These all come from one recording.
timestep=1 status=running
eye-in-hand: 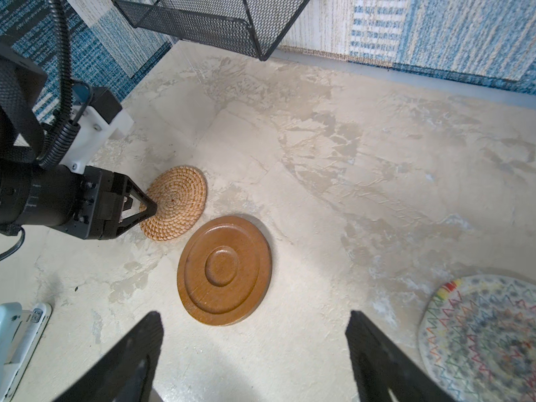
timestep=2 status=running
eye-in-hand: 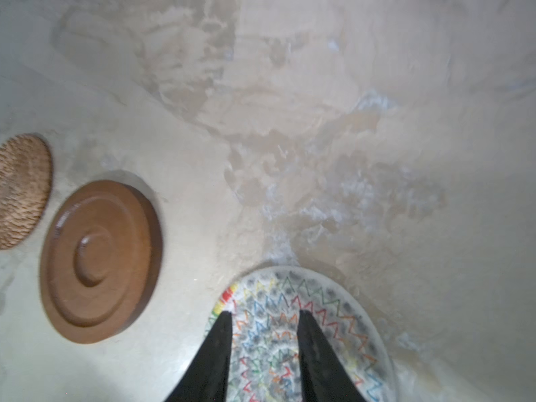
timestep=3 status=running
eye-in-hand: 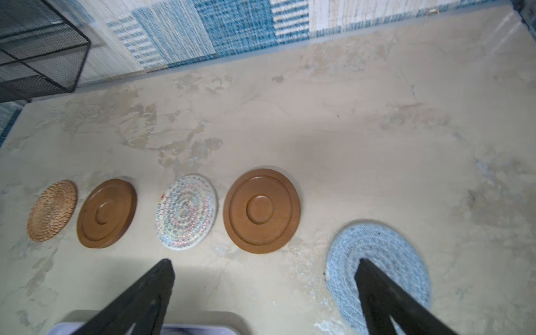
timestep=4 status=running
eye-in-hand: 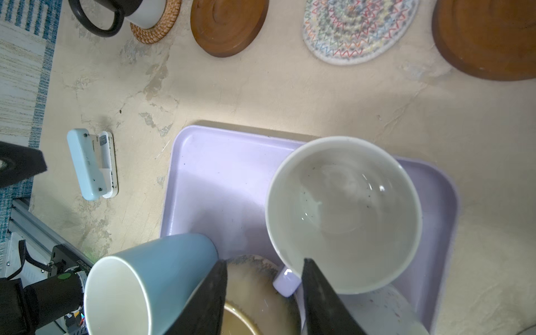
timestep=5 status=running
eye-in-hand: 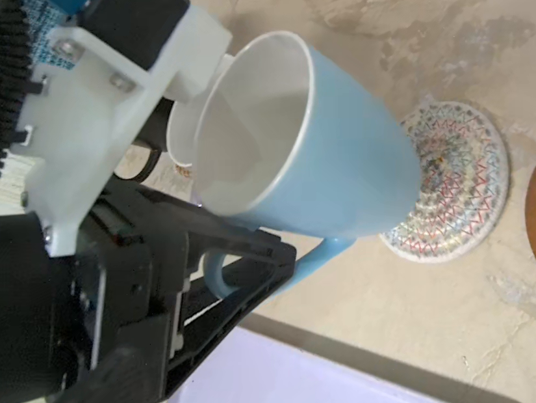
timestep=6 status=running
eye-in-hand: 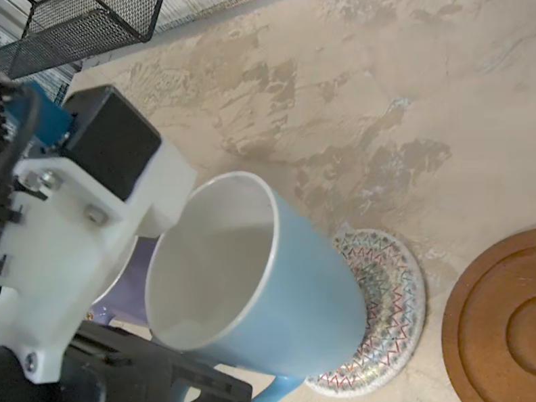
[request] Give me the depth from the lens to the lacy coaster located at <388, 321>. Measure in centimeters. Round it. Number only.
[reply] 27
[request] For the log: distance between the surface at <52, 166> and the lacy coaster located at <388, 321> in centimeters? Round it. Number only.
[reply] 20
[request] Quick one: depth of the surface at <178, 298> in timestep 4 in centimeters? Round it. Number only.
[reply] 17
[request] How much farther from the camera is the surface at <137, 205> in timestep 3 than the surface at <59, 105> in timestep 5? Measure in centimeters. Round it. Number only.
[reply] 17
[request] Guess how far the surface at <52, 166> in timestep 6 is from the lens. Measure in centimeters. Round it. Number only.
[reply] 16
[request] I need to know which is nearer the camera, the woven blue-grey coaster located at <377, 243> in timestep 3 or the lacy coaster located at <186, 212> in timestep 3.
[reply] woven blue-grey coaster
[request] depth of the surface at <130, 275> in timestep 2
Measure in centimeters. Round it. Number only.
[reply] 15
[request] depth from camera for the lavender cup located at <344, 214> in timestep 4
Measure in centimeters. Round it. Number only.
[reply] 19
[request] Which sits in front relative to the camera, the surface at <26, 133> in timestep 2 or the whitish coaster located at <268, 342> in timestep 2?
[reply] whitish coaster located at <268, 342> in timestep 2
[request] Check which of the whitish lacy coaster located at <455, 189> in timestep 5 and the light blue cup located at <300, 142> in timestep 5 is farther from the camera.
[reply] whitish lacy coaster
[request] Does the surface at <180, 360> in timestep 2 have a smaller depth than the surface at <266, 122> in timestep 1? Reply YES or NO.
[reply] YES
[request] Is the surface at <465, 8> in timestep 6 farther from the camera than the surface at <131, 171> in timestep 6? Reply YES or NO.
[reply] YES
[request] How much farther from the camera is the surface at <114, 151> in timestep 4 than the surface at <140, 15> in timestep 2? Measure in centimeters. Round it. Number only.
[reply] 11
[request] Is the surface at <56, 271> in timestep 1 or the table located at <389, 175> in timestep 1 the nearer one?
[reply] table located at <389, 175> in timestep 1
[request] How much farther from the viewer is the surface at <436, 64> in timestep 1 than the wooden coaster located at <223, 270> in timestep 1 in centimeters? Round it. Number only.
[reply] 5
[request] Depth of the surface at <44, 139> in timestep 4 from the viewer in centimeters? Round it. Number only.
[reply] 41
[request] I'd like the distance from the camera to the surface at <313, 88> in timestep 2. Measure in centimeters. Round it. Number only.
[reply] 15
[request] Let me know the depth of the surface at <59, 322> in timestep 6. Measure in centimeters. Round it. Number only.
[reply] 15
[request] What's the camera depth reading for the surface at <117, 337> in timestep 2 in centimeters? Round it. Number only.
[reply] 16
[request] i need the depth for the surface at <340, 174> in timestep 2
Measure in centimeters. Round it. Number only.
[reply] 13
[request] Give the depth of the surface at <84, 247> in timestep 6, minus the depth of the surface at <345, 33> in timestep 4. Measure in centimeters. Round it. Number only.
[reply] -3
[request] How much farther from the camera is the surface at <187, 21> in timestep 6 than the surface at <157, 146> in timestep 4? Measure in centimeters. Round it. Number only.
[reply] 35
